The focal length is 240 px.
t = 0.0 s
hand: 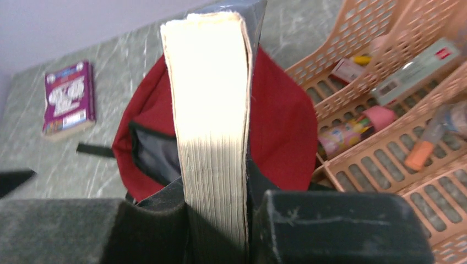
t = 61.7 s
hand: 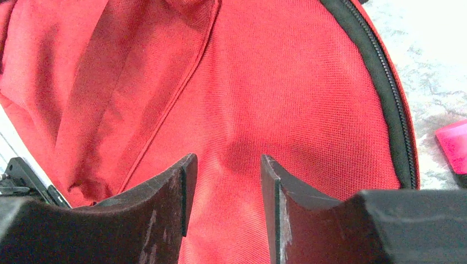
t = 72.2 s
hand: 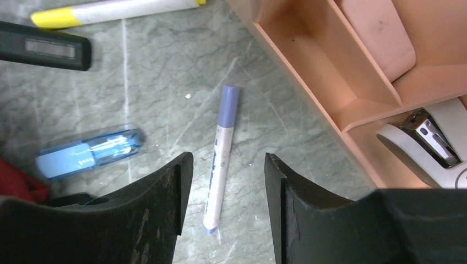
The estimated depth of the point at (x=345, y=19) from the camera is 110mm.
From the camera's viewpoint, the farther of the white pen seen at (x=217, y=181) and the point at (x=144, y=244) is the white pen seen at (x=217, y=181).
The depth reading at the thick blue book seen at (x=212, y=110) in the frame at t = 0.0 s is 66mm.
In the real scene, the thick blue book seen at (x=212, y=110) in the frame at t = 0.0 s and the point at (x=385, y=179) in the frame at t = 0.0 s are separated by 401mm, point to point.
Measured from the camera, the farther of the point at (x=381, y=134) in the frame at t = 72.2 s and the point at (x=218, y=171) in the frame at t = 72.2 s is the point at (x=218, y=171) in the frame at t = 72.2 s.
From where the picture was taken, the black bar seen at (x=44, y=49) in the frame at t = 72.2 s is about 167mm away.
